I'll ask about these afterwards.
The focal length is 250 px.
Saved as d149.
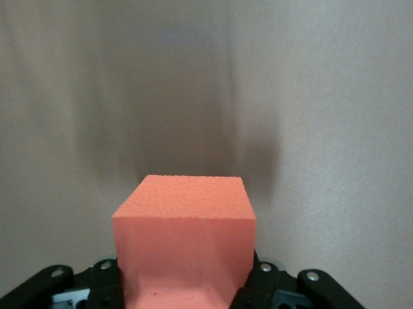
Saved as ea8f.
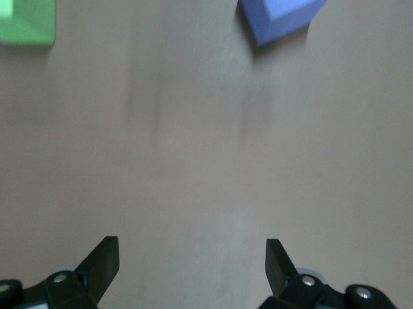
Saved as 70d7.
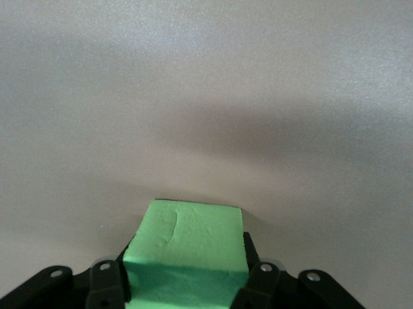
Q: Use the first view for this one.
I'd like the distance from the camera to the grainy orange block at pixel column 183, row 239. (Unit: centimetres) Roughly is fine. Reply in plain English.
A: The grainy orange block at pixel column 183, row 239 is at a depth of 10 cm.
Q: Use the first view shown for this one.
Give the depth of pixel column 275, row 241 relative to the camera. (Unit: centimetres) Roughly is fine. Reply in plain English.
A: Pixel column 275, row 241 lies at roughly 18 cm from the camera.
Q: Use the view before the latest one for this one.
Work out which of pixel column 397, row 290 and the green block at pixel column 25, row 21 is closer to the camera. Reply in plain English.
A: Between pixel column 397, row 290 and the green block at pixel column 25, row 21, the one more in the foreground is the green block at pixel column 25, row 21.
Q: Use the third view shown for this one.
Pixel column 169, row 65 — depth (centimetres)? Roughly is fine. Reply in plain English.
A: Pixel column 169, row 65 is at a depth of 14 cm.
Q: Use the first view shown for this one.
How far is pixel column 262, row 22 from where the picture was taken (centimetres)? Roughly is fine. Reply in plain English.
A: Pixel column 262, row 22 sits 15 cm from the camera.
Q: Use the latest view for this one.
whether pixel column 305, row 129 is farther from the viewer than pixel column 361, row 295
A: no
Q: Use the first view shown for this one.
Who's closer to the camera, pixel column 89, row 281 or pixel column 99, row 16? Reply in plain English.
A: Measured from the camera, the closer of pixel column 89, row 281 and pixel column 99, row 16 is pixel column 89, row 281.
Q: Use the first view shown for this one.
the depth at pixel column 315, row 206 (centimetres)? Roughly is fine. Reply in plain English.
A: The depth of pixel column 315, row 206 is 17 cm.
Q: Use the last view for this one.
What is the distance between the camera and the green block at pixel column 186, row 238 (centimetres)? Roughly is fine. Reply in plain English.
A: Seen from the camera, the green block at pixel column 186, row 238 lies at a depth of 13 cm.
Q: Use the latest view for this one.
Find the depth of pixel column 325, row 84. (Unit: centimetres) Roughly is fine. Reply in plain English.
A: The estimated depth of pixel column 325, row 84 from the camera is 14 cm.
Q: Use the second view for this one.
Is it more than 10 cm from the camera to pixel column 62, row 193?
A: yes
